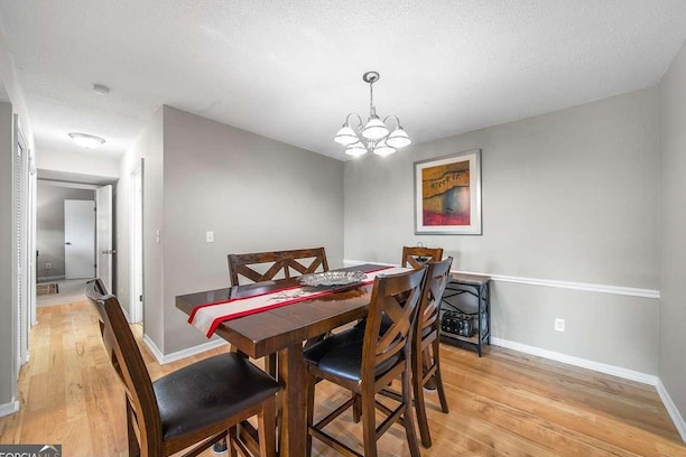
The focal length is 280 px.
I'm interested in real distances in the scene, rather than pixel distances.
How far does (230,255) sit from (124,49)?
141 centimetres

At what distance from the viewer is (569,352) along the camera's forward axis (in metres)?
2.43

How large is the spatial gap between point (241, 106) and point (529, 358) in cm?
344

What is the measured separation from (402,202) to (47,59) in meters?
3.28

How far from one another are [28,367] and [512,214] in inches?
179

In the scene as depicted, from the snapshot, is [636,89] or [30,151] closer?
[636,89]

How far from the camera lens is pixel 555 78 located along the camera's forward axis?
2.02 meters

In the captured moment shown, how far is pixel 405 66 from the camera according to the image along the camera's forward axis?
1887 millimetres

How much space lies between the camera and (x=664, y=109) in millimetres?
1954

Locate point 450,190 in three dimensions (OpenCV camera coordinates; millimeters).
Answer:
(1212, -424, 3155)

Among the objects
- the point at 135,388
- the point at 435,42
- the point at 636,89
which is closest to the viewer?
the point at 135,388

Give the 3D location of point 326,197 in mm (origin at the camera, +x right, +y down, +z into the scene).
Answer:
(-226, -446, 4081)

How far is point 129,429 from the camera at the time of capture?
1.16 meters

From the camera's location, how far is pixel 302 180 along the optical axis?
147 inches

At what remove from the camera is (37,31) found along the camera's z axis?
5.29 ft

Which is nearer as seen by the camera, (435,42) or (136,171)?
(435,42)

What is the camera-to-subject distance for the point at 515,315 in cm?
272

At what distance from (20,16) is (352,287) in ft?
7.49

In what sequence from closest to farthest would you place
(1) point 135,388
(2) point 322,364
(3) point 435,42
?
1. (1) point 135,388
2. (2) point 322,364
3. (3) point 435,42

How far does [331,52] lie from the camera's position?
175 cm

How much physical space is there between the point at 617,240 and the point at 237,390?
2892 millimetres

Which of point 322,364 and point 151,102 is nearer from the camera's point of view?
point 322,364

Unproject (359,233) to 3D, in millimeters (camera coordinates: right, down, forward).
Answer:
(246, 72, 4128)
